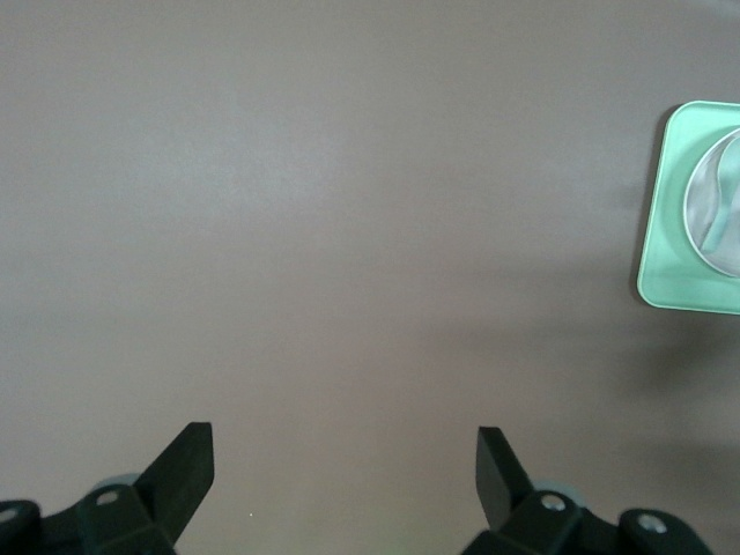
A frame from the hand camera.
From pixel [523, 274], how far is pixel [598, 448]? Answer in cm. The real-world distance between pixel [523, 274] and pixel [598, 448] is approximately 27.8cm.
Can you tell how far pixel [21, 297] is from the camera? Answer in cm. Measured from the camera, pixel [21, 297] is 62.8cm away.
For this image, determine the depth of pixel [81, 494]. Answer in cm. Looking through the camera, pixel [81, 494] is about 67.1cm away.
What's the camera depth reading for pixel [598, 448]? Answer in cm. The camera is separated from pixel [598, 448] by 63.9cm.
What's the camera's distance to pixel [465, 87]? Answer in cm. Looking through the camera, pixel [465, 87] is about 57.3cm away.
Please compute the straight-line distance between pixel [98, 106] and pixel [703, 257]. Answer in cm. Measured point to point, pixel [98, 106] and pixel [703, 257] are 81.8cm apart.
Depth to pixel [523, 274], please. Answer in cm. Pixel [523, 274] has a depth from the camera of 60.6cm.
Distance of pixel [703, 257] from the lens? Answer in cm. The distance between the lens and pixel [703, 257] is 57.9cm.
